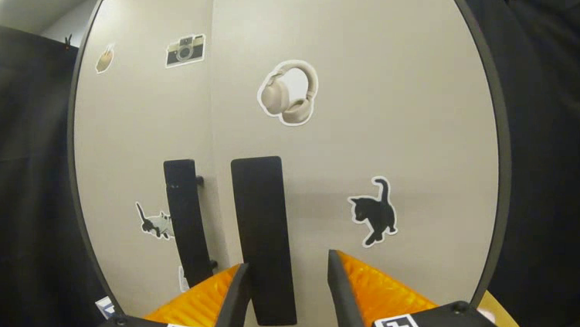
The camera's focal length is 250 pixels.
Can you tell how far the spot at 364,149 is from the camera? Tell me briefly.
=> 17.1 cm.
Of the spot at 100,273 and the spot at 432,208, which one is farther from the camera? Tell me briefly.
=> That would be the spot at 100,273.
How much is the distance from the spot at 100,273 to the spot at 176,185? Tell me briefly.
=> Somewhere around 22.6 cm.
